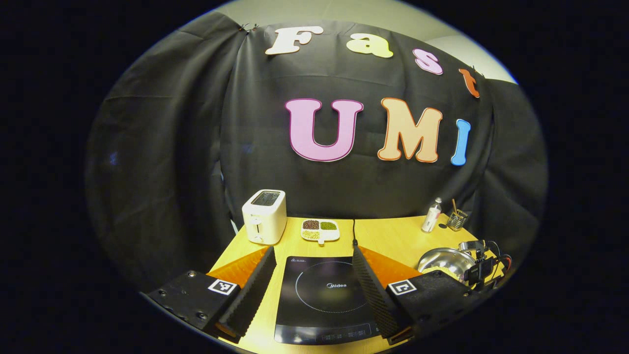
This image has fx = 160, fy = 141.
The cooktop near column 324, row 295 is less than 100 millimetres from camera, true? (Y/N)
N
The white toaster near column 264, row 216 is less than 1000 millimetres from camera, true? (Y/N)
Y
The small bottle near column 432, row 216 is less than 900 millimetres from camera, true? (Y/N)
Y
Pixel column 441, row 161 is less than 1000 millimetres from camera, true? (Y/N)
Y
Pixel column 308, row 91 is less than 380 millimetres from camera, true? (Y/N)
N
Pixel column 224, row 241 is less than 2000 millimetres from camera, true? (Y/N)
Y
